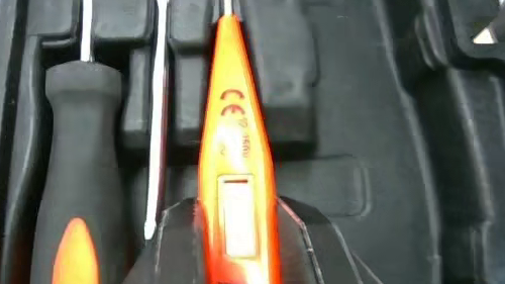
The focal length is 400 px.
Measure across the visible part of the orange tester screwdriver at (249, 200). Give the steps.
Real span: about 1.8 cm
Opposite edges: (200, 202), (276, 199)
Span in pixels = sqrt((276 - 200)^2 + (202 - 199)^2) = 76 px
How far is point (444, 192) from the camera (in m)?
0.112
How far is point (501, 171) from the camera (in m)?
0.102
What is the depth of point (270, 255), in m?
0.087
